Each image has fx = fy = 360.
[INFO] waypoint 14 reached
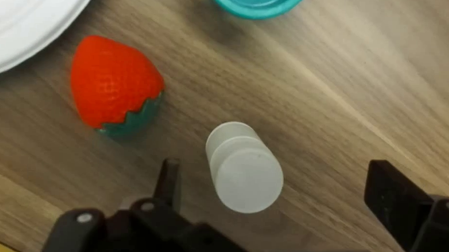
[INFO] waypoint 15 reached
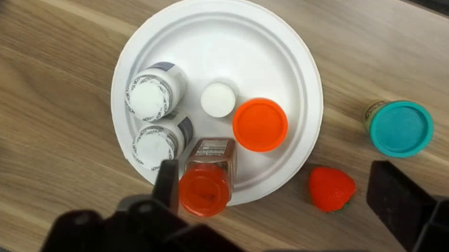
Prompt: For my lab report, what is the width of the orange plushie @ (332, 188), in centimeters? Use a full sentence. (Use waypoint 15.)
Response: Edge to edge, the orange plushie @ (332, 188) spans 4.2 cm.

